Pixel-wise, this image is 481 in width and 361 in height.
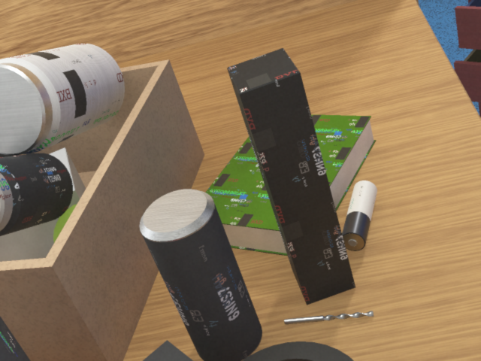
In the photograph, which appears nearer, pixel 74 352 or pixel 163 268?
pixel 163 268

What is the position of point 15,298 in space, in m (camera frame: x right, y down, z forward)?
(-0.164, 0.086, 0.510)

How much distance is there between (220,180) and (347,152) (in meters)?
0.124

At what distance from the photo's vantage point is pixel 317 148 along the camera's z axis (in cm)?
47.6

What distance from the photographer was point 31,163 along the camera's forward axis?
590 millimetres

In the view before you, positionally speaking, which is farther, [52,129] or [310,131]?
[52,129]

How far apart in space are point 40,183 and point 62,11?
0.508 m

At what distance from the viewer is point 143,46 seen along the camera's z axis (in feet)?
3.429

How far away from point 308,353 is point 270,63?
191 mm

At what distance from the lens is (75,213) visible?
0.526 meters

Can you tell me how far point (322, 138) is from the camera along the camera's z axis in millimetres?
682

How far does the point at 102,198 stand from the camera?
0.555 meters

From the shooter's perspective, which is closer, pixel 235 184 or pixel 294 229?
pixel 294 229

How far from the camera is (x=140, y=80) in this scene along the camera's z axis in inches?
28.45

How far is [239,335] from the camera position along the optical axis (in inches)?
19.95

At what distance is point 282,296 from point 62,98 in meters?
0.253

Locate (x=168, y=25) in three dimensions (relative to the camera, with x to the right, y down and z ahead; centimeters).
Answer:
(-10.5, -22.7, 102.6)

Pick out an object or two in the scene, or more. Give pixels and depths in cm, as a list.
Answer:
- can [202,274]: 46.8 cm
- battery [359,215]: 58.9 cm
